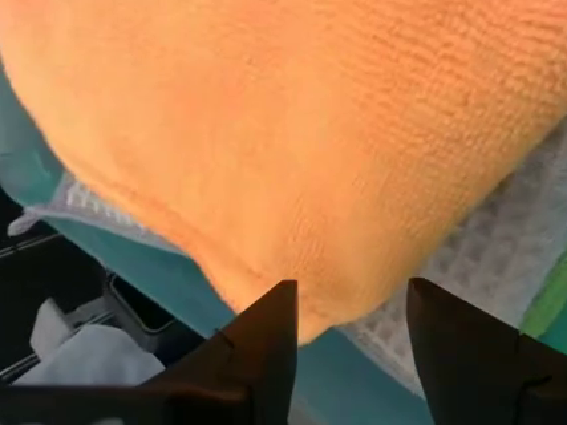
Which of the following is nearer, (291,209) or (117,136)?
(291,209)

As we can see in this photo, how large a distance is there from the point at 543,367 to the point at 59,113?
167mm

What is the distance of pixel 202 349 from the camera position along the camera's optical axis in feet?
0.23

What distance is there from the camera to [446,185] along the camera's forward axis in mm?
92

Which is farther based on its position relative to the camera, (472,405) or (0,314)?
(0,314)

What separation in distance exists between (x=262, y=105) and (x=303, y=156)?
0.02 m

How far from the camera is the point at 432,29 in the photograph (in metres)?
0.09

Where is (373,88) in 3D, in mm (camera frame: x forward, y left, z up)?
(94, -20, 27)

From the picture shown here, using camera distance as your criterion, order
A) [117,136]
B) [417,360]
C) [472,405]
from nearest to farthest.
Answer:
1. [472,405]
2. [417,360]
3. [117,136]

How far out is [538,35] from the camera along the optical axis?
7.5 cm

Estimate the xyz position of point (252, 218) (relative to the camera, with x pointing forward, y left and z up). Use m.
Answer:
(0.125, 0.009, -0.002)

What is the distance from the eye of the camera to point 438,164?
0.298 ft

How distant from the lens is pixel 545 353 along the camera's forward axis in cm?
6.3

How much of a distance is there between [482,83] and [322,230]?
51 mm

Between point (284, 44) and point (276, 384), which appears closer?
point (276, 384)

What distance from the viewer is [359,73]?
0.10 metres

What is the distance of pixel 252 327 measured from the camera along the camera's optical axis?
0.249 ft

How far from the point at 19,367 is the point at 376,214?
2269 mm

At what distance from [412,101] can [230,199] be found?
0.06 meters

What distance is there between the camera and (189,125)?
132 mm

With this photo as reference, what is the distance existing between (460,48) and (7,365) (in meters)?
2.32

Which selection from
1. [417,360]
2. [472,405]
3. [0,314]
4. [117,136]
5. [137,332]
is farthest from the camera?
[0,314]

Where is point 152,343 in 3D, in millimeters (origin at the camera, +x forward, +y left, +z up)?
(239, 72, -72)
